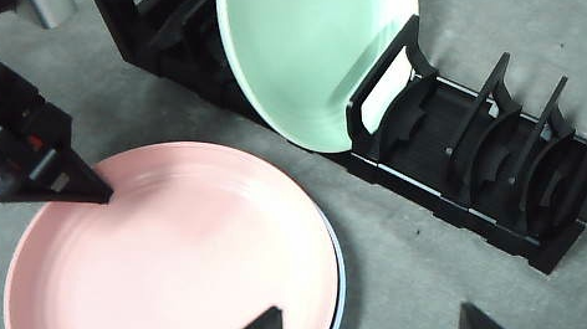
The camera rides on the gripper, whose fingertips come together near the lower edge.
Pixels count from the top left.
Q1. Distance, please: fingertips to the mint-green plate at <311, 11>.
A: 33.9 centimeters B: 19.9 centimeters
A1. A

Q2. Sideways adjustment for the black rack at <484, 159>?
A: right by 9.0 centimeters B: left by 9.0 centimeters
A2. A

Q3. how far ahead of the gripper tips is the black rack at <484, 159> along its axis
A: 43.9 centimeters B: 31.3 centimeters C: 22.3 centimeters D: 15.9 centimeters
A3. B

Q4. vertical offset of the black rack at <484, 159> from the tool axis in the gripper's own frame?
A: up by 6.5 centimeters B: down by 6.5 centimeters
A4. B

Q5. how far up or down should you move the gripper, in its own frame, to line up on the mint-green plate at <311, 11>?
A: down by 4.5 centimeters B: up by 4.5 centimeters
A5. B

